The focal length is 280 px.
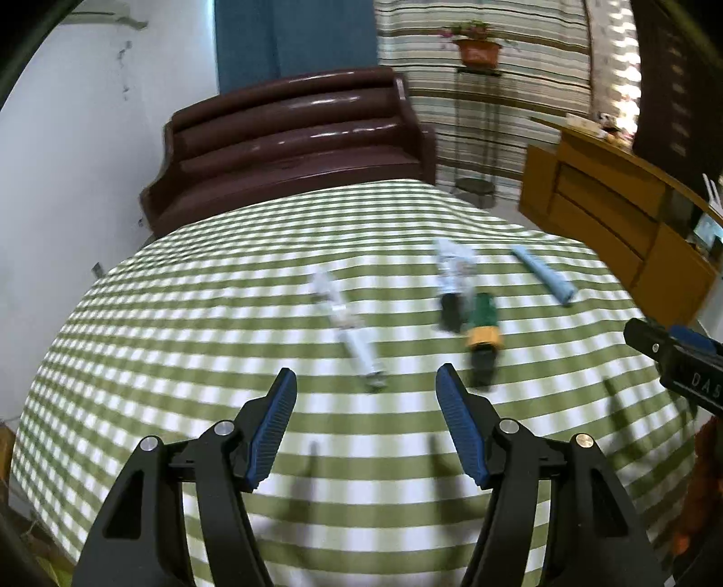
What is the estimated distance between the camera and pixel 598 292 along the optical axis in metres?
0.22

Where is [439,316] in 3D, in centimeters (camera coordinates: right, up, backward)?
(6.0, -1.0, -21.8)

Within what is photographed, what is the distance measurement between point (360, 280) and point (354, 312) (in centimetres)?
5.1

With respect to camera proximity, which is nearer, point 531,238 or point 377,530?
point 377,530

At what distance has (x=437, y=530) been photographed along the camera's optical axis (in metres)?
0.11

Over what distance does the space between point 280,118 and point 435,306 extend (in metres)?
1.98

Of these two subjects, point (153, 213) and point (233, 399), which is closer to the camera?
point (233, 399)

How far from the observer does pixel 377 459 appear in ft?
0.46

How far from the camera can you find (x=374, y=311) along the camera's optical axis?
22.8 cm

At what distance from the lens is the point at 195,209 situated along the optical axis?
1.33 metres

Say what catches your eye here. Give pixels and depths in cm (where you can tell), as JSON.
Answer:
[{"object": "clear thin wrapper", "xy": [350, 327]}, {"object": "green-striped table", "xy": [190, 342], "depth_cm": 21.6}, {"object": "white packet", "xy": [454, 267], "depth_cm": 22.4}, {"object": "light blue tube", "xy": [545, 275], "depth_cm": 22.9}, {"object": "brown sofa", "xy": [289, 140], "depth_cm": 160.0}]

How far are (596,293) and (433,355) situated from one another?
198 mm

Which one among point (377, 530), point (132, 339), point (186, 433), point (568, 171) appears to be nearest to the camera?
point (377, 530)

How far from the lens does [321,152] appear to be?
1.67 meters

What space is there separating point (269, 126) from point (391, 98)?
0.89 meters

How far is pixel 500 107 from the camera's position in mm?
1336

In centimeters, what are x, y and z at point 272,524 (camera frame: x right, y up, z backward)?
(-5.3, -12.4, -11.2)

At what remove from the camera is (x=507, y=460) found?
58mm
